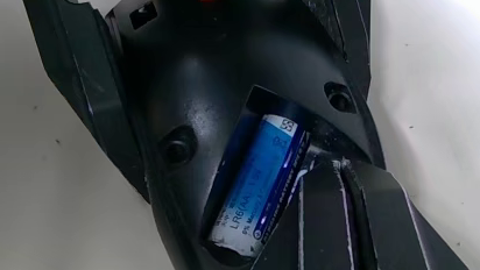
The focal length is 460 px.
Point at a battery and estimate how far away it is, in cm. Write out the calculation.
Pixel: (258, 197)
Edges: (234, 250), (292, 121)
Apparent span = sqrt((292 - 234)^2 + (250 - 121)^2) = 141 px
Real span ≈ 3.3 cm
Distance from the camera = focal length * real span / apparent span = 460 * 3.3 / 141 = 10.8 cm
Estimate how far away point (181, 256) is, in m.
0.102
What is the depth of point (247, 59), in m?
0.113
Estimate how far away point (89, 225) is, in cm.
11.6
